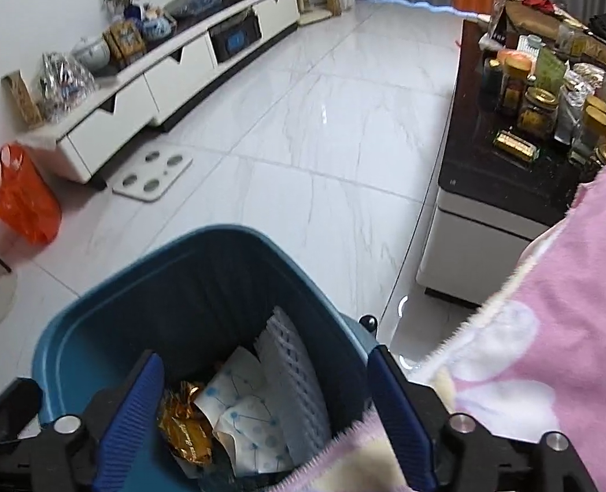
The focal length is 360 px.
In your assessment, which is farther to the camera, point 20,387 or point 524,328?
point 524,328

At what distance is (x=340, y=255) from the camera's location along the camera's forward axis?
41.14 inches

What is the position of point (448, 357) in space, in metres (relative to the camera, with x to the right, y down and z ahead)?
(0.059, 0.043, 0.128)

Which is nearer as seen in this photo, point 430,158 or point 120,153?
point 430,158

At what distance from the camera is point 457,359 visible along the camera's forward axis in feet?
0.42

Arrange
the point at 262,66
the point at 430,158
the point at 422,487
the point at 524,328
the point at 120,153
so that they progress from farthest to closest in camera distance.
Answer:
the point at 262,66 → the point at 120,153 → the point at 430,158 → the point at 524,328 → the point at 422,487

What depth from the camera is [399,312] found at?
91.3 cm

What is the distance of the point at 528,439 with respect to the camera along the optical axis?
10.2cm

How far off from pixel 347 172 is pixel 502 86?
0.66 metres

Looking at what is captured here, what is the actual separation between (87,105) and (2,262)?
0.75 m

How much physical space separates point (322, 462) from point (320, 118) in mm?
1535

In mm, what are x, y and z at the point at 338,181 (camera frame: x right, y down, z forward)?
(127, -228, 1238)

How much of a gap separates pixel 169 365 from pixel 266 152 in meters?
1.18

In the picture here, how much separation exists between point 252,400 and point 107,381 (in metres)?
0.13

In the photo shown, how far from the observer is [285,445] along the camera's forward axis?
10.62 inches

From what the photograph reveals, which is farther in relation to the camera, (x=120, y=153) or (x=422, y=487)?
(x=120, y=153)

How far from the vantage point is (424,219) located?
1.10 m

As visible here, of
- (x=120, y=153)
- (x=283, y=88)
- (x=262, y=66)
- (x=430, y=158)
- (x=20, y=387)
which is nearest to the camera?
(x=20, y=387)

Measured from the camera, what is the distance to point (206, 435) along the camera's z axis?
0.30 metres

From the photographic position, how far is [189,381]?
339 mm

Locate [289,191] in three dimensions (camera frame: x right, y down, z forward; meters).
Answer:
(-0.045, -0.188, 1.225)

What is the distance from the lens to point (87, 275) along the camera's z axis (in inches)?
42.03

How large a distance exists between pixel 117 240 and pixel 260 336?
1.06 meters
